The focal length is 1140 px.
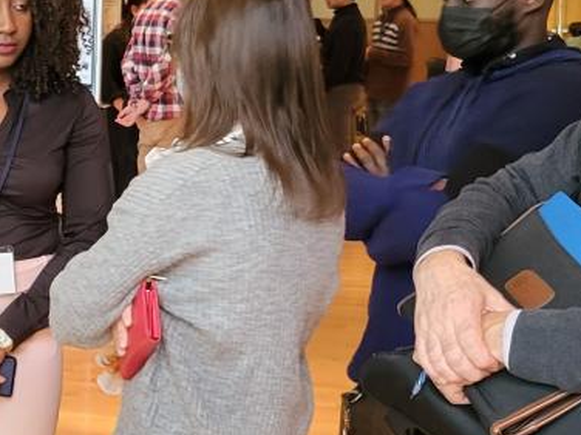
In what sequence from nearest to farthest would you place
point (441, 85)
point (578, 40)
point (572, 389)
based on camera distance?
point (572, 389) → point (441, 85) → point (578, 40)

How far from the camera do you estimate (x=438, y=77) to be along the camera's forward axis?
84.9 inches

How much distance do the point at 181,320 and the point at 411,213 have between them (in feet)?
1.62

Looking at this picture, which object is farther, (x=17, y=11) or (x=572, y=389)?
(x=17, y=11)

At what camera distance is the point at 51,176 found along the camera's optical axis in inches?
88.8

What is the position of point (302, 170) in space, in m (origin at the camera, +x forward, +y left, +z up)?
(1.69, -0.02, 0.07)

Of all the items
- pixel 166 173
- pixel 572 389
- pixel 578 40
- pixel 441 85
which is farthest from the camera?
pixel 578 40

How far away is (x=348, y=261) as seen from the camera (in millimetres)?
7741

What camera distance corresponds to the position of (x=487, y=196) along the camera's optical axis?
1620mm

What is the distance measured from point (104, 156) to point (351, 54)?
6897mm

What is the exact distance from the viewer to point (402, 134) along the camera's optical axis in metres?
2.16

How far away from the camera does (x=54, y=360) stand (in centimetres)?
228

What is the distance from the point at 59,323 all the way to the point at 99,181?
66cm

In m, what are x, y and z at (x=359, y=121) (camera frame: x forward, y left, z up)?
(8.74, -0.52, 0.73)

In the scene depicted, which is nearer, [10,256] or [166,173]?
[166,173]

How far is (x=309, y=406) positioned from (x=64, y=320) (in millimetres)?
425

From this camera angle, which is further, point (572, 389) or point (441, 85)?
point (441, 85)

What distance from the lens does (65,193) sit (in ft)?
7.63

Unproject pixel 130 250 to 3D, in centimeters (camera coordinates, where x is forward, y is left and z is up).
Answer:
(162, 23, -5)

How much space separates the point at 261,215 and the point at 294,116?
0.16 meters

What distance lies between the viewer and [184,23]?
67.6 inches

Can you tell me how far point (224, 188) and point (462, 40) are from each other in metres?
0.61

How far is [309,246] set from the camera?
5.68 feet
